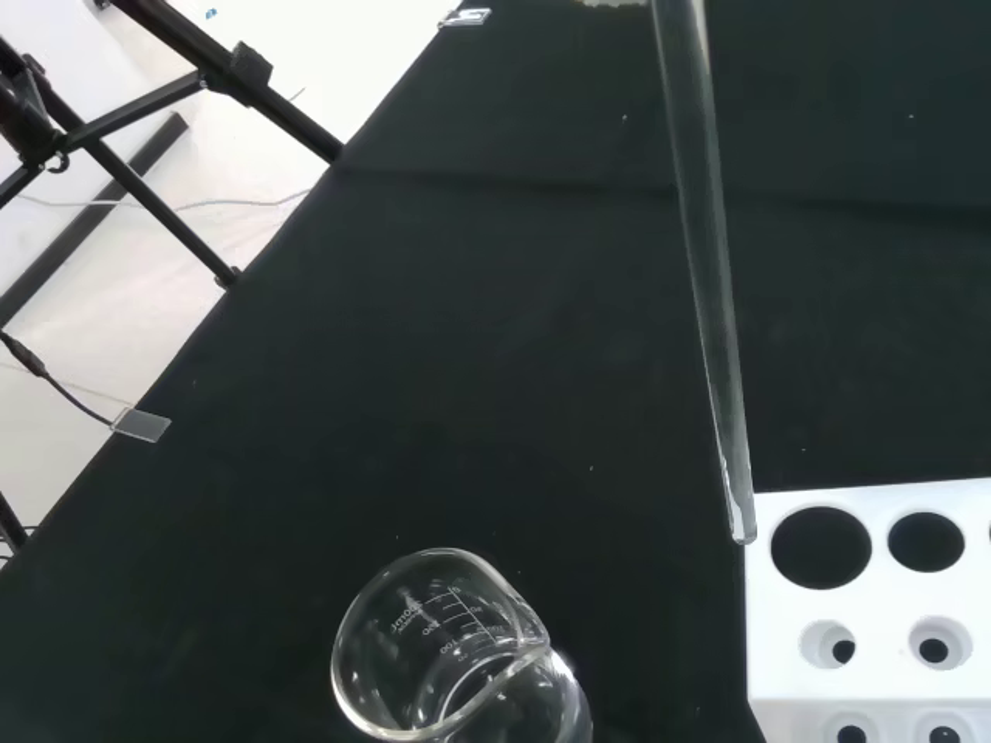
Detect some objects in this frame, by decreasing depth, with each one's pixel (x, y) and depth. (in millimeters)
black metal tripod: [34, 119], 757 mm
glass beaker: [438, 644], 379 mm

